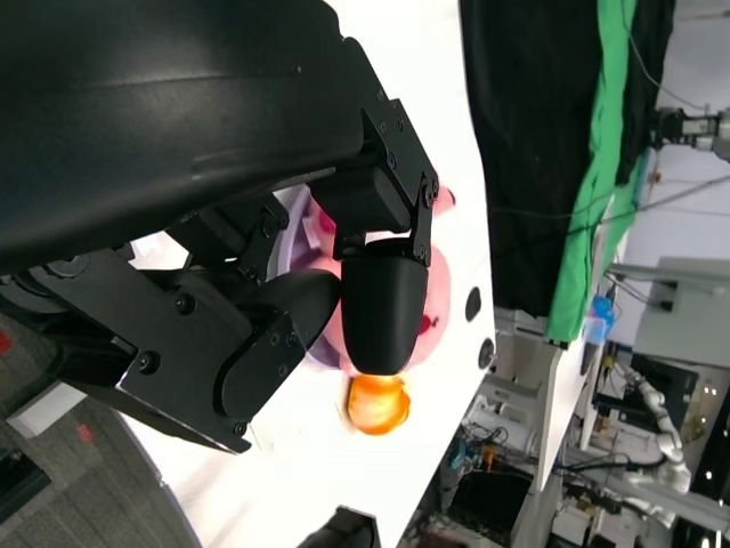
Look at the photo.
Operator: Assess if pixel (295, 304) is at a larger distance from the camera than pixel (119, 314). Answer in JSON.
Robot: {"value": true}
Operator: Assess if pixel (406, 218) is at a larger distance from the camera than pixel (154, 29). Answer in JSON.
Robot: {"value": true}
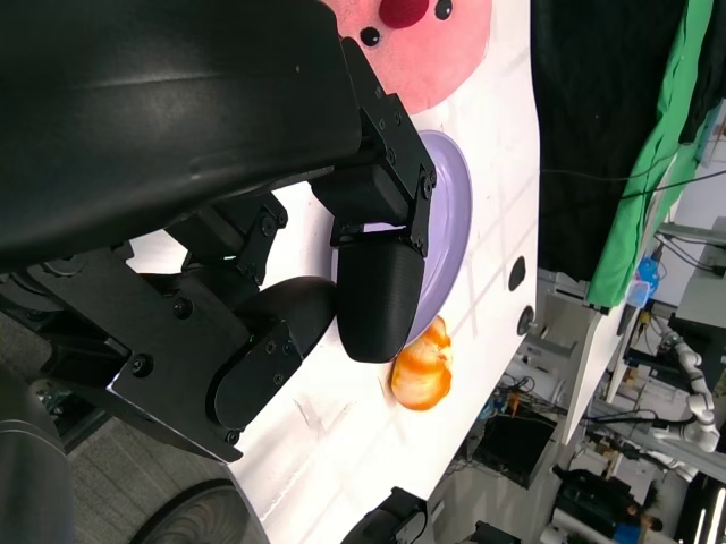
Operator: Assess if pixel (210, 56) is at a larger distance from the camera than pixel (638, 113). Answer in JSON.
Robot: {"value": false}
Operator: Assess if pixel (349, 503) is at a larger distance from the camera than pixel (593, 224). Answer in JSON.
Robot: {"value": false}
